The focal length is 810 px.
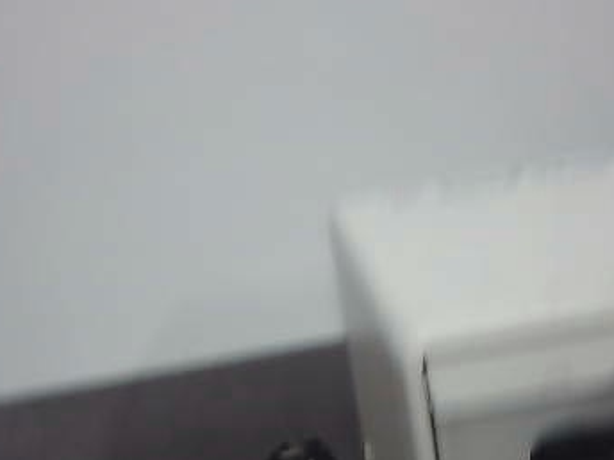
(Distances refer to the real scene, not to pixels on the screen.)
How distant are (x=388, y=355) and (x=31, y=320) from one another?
51.2 cm

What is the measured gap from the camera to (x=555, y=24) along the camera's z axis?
27.55 inches

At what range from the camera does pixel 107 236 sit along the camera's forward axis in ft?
2.357

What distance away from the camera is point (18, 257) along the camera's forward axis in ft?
2.350

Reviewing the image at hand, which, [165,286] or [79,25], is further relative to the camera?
[165,286]

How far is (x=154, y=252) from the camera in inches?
28.59

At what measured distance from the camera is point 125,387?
743 mm

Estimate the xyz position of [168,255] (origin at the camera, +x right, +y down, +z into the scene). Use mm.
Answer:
(-125, 23, 728)

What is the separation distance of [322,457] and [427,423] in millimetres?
185

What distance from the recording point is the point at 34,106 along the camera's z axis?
0.686 meters

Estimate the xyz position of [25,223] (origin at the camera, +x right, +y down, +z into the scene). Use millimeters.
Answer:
(-245, -5, 709)

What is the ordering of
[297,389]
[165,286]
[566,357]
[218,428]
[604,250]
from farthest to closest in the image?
[165,286]
[297,389]
[218,428]
[604,250]
[566,357]

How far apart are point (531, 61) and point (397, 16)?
0.123 metres

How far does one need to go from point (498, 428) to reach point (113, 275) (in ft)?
1.653

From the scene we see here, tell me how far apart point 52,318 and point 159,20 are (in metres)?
0.282

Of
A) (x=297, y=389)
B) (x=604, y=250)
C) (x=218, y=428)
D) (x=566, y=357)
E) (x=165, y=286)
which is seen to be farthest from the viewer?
(x=165, y=286)

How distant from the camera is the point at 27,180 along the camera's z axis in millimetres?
700

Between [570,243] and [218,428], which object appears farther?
[218,428]

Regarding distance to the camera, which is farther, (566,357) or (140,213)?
(140,213)

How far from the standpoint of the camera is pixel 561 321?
27.6 centimetres

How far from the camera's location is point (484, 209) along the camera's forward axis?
41.1 cm

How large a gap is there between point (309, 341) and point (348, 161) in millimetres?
176

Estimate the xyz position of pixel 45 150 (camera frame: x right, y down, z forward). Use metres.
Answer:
(-0.223, -0.067, 0.695)
